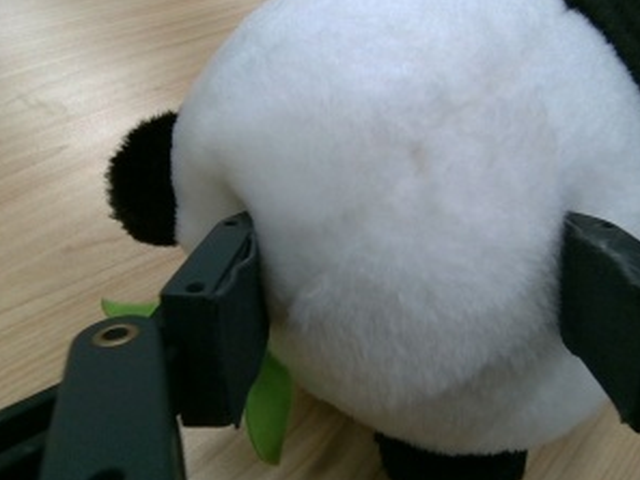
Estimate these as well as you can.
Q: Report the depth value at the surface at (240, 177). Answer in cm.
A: 9.5 cm.
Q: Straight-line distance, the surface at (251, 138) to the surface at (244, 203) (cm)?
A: 1.6 cm.
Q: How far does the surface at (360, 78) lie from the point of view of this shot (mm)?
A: 98 mm.
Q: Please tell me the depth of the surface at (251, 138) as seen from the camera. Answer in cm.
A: 10.5 cm.
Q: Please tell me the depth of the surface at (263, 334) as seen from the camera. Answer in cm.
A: 9.7 cm.
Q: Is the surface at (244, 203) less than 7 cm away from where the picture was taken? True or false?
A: False.
